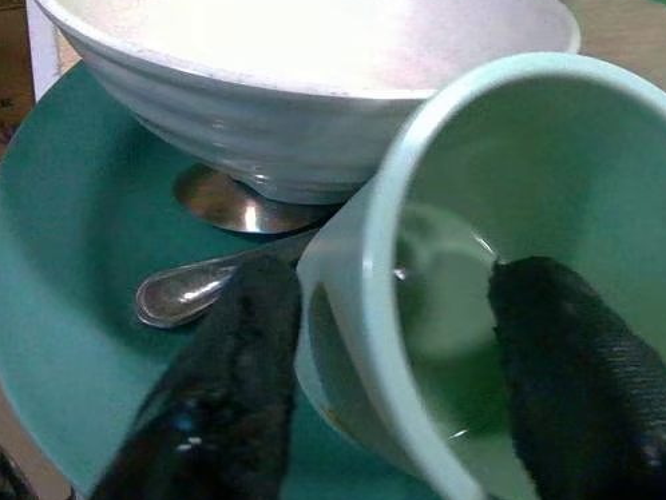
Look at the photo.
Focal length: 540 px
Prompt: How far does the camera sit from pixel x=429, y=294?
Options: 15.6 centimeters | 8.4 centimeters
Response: 15.6 centimeters

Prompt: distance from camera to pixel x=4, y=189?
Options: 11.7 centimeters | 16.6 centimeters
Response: 16.6 centimeters

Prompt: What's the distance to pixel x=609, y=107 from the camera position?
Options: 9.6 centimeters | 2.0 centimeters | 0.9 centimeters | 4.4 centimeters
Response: 9.6 centimeters

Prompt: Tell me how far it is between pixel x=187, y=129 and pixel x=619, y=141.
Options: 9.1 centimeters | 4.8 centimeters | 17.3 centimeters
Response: 9.1 centimeters

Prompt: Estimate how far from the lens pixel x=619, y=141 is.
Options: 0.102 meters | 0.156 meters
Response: 0.102 meters

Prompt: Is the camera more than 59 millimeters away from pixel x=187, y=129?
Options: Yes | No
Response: Yes

